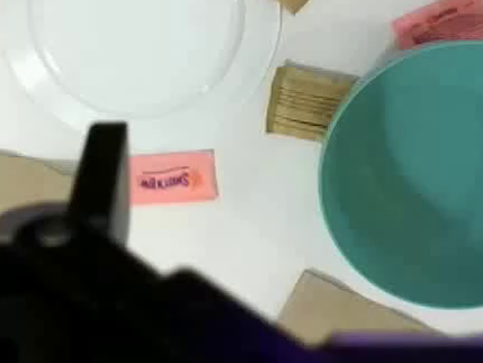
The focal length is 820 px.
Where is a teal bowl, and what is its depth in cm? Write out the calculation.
Pixel: (449, 146)
Edges: (441, 307), (465, 42)
Apparent size = sqrt((465 - 441)**2 + (307 - 42)**2) = 266 px
Real size ~ 16.7 cm
Depth = focal length * real size / apparent size = 820 * 16.7 / 266 = 51.5 cm
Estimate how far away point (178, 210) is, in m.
0.574
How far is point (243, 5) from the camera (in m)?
0.537
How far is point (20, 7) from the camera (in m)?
0.543
